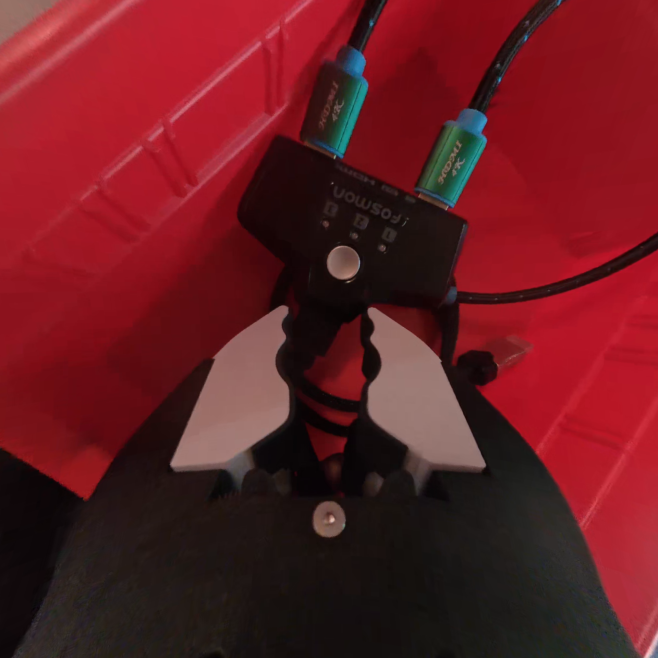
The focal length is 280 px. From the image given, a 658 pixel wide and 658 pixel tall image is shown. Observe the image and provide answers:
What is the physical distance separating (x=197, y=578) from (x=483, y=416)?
2.81 inches

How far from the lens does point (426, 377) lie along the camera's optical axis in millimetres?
87

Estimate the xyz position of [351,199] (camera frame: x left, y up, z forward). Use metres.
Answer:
(-0.010, 0.058, 0.124)

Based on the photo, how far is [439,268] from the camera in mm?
127

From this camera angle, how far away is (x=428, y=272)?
0.419 ft

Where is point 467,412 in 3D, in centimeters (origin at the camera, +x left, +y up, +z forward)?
(-3.8, -2.3, 7.5)

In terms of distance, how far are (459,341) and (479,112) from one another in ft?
0.403

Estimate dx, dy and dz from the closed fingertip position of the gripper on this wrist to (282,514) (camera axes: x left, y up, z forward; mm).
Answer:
(8, -42, -94)

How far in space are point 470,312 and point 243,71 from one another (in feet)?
0.568

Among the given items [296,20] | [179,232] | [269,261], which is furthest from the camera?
[269,261]

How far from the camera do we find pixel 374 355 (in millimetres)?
99

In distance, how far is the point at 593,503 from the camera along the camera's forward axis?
0.405 feet

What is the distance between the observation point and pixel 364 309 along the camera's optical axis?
133 millimetres

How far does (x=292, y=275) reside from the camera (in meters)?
0.138

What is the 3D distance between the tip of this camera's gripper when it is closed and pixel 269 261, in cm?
4.6

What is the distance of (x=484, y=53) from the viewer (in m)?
0.157

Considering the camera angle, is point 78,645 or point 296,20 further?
point 296,20

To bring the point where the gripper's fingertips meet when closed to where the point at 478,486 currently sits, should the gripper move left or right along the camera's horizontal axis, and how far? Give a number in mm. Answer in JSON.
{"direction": "right", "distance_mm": 32}

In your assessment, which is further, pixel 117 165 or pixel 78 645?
pixel 117 165

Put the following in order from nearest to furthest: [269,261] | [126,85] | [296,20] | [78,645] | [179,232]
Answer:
[78,645], [126,85], [296,20], [179,232], [269,261]

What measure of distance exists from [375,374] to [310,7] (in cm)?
12.2

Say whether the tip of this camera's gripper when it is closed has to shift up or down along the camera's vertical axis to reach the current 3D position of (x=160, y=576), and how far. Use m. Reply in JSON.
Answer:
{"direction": "down", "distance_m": 0.047}

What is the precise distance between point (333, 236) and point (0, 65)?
9.8cm

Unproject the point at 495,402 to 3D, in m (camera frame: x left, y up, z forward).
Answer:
(-0.109, -0.048, 0.181)

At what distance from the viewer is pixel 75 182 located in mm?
71

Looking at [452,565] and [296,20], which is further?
[296,20]

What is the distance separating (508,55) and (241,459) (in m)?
0.165
